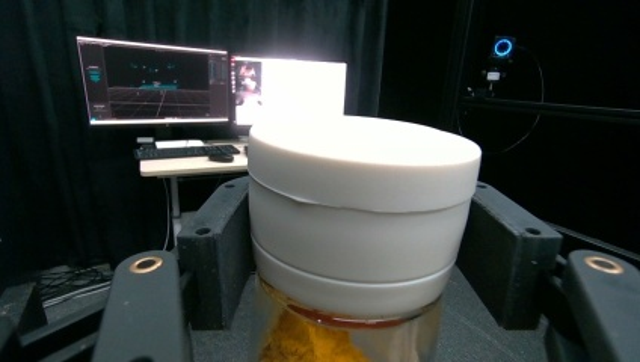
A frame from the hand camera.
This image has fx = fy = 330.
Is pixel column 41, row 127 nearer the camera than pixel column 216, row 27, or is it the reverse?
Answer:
The nearer to the camera, of pixel column 41, row 127 and pixel column 216, row 27, is pixel column 41, row 127.
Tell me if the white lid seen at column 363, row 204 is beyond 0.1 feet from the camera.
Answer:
Yes.
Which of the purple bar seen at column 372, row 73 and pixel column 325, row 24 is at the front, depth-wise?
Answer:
I don't see the purple bar anywhere in the frame.
